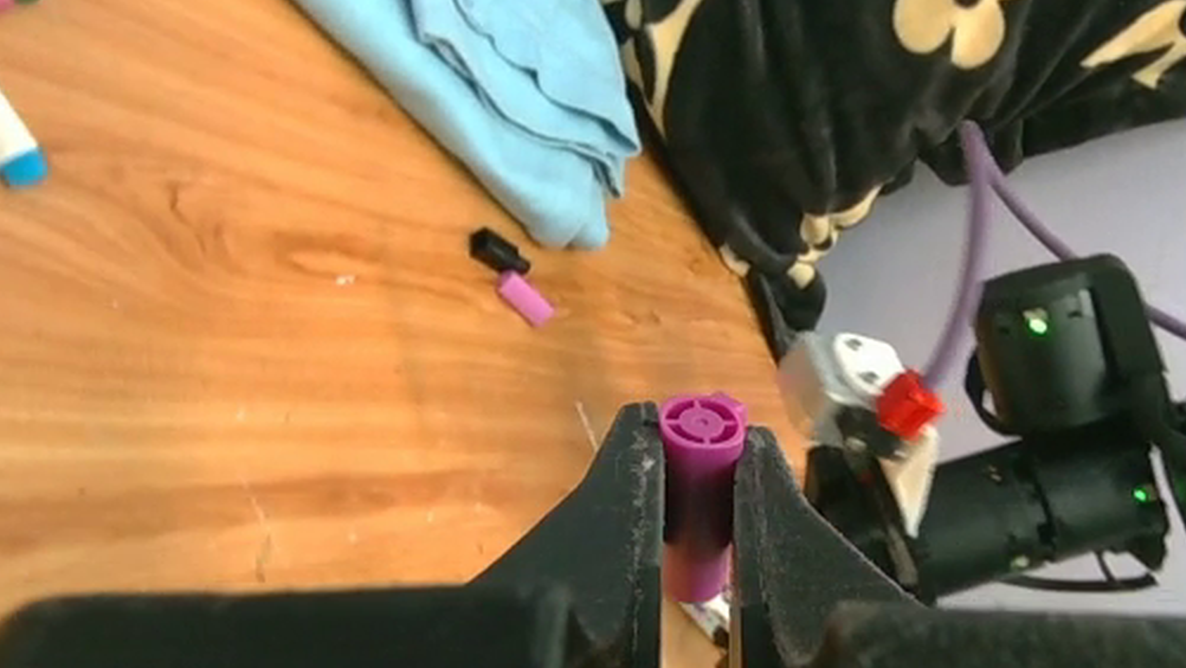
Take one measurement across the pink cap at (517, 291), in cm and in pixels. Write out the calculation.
Actual size ~ 3.2 cm
Endpoints: (501, 275), (546, 320)
Size in pixels = sqrt((546 - 501)**2 + (320 - 275)**2) = 64 px
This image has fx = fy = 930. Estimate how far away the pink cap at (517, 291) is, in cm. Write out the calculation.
Distance = focal length * actual size / size in pixels = 930 * 3.2 / 64 = 46.5 cm
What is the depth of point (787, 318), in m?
0.796
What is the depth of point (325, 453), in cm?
32.1
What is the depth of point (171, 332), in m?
0.285
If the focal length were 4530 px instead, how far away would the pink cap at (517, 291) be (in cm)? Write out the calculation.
Distance = focal length * actual size / size in pixels = 4530 * 3.2 / 64 = 226.5 cm
